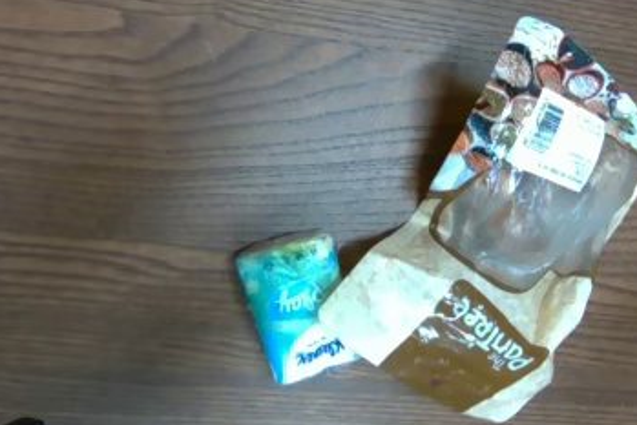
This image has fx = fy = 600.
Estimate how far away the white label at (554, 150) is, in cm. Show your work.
Real size: about 3.8 cm
Opposite edges: (542, 176), (577, 106)
Size in pixels = sqrt((577 - 542)^2 + (176 - 106)^2) = 78 px
Distance from the camera = focal length * real size / size in pixels = 600 * 3.8 / 78 = 29.2 cm
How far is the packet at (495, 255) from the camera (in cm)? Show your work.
Real size: about 18.8 cm
Opposite edges: (409, 384), (613, 81)
Size in pixels = sqrt((613 - 409)^2 + (384 - 81)^2) = 365 px
Distance from the camera = focal length * real size / size in pixels = 600 * 18.8 / 365 = 30.9 cm
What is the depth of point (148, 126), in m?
0.32
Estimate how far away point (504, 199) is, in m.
0.31
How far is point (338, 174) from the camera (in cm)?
33.9
